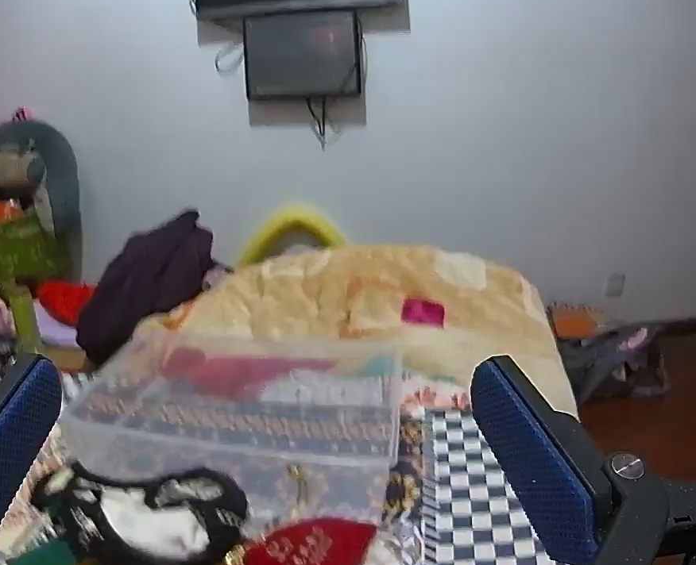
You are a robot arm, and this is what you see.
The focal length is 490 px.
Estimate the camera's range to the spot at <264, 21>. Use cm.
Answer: About 145 cm.
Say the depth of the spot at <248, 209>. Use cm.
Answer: About 176 cm.
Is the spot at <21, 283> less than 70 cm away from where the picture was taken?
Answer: No.
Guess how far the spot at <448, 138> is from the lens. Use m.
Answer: About 1.63 m.
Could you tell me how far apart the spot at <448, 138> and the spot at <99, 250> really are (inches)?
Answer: About 57 in.
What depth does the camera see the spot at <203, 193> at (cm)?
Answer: About 174 cm.
